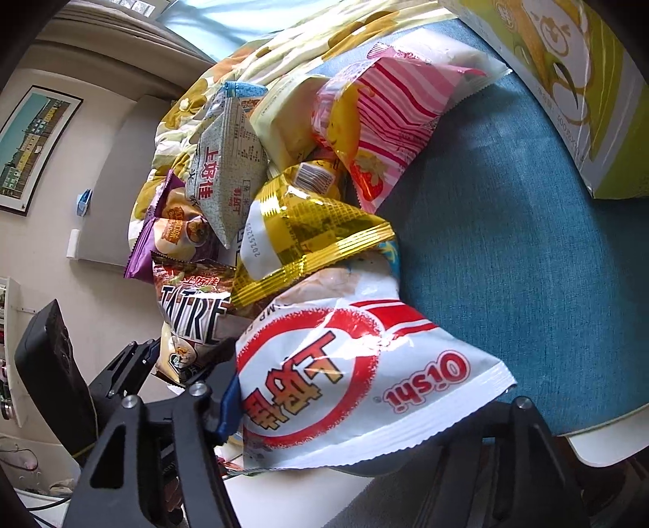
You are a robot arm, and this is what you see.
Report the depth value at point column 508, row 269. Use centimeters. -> roughly 10.4 cm
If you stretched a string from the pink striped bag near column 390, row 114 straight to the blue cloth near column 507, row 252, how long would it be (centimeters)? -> roughly 9.4 cm
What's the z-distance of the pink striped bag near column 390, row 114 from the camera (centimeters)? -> roughly 10.7 cm
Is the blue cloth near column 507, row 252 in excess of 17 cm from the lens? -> no
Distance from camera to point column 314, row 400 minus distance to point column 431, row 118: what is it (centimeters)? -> roughly -3.4 cm
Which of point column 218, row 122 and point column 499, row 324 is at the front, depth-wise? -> point column 499, row 324
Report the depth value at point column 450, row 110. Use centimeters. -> roughly 12.7 cm
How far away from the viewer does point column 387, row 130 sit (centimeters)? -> roughly 11.3 cm
